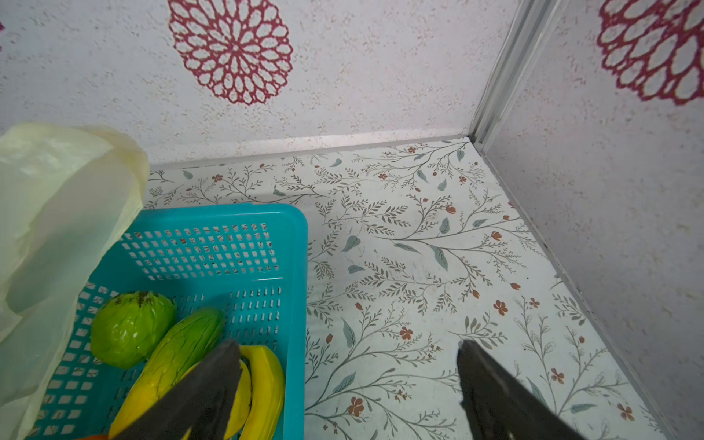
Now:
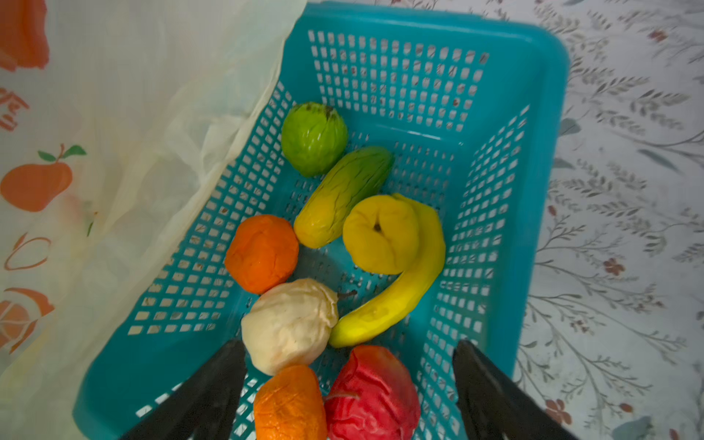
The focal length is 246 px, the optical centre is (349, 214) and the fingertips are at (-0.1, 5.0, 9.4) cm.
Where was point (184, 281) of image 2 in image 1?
out of view
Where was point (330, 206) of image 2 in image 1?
[152, 393]
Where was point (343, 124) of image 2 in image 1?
[164, 301]
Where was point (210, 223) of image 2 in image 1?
out of view
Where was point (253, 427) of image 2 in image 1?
out of view
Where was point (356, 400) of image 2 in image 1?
out of view
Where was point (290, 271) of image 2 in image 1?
out of view
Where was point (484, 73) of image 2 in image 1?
[270, 234]
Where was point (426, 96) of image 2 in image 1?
[240, 254]
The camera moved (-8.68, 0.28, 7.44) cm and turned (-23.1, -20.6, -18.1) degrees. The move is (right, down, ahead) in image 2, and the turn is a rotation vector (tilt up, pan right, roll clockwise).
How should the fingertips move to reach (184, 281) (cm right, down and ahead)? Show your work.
In image 1: out of view, so can't triangulate
Depth by eye: about 22.0 cm
Right of the camera: about -14.8 cm
Down from the camera: about 5.7 cm
Offset = (right, down, depth) - fingertips = (-14.8, 5.7, 22.0) - (-0.1, 5.0, 9.4) = (-14.7, 0.7, 12.6) cm
Would the fingertips close on that exact spot? no
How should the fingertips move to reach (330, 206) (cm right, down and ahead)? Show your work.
In image 1: (152, 393)
Lens distortion: small
Corrected for the turn = (152, 393) rotated by (23.1, 20.6, 18.1) degrees = (265, 218)
Shift in x = 265 - 330 = -65 px
Pixels from centre = 265 - 349 = -84 px
Depth = (focal length * move right - pixels from centre * move ahead) / shift = (246 * (-8.68) - (-84) * 7.44) / (-65) = (-2135.28 - (-624.96)) / (-65) = -1510.32 / (-65) = 23.2 cm
Right of the camera = (x - centre x) * depth / focal length = (330 - 349) * 23.2 / 246 = -1.8 cm
Down from the camera = (y - centre y) * depth / focal length = (206 - 214) * 23.2 / 246 = -0.8 cm
Offset = (right, down, depth) - fingertips = (-1.8, -0.8, 23.2) - (-0.1, 5.0, 9.4) = (-1.7, -5.8, 13.8) cm
Would the fingertips close on that exact spot? no
